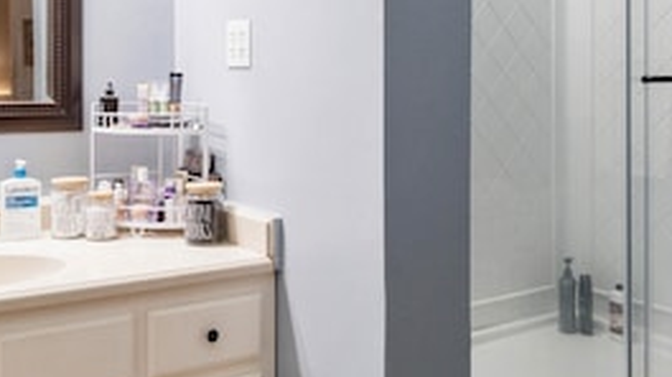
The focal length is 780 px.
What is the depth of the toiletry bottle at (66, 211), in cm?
199.6
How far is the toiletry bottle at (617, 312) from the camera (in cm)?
262.4
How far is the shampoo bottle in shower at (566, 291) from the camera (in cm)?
290.0
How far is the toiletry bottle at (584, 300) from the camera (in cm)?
283.1
